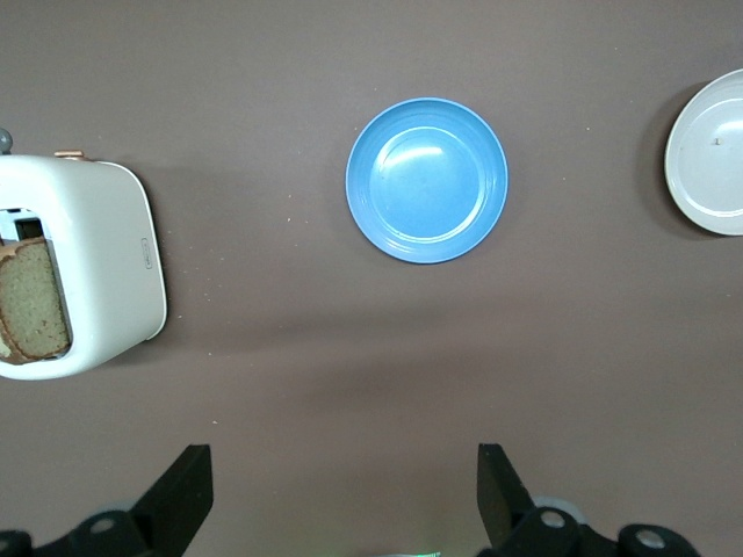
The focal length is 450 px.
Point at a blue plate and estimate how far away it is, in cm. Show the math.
Position in the image: (426, 171)
Edges: (426, 99), (426, 262)
Span in the image = 262 − 99 = 163 px
Physical span ≈ 19.8 cm
Distance from the camera = focal length × physical span / span in the image = 450 × 19.8 / 163 = 54.7 cm
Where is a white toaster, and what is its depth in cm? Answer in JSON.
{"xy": [88, 205], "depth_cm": 44.7}
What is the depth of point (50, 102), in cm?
55.3
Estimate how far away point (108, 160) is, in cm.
56.5
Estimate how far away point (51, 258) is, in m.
0.43
